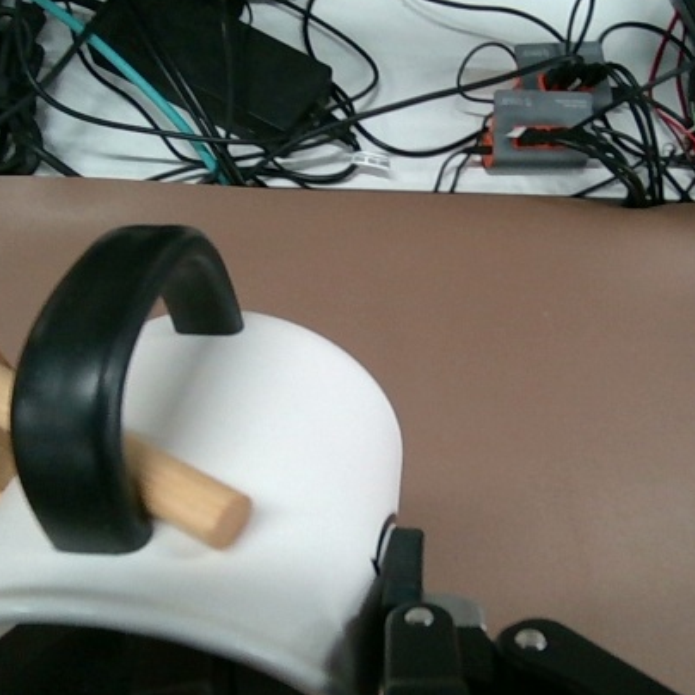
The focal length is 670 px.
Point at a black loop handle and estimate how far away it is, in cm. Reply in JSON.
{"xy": [67, 382], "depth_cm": 8.9}
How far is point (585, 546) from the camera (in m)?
0.467
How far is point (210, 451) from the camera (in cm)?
12.3
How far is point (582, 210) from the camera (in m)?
0.588
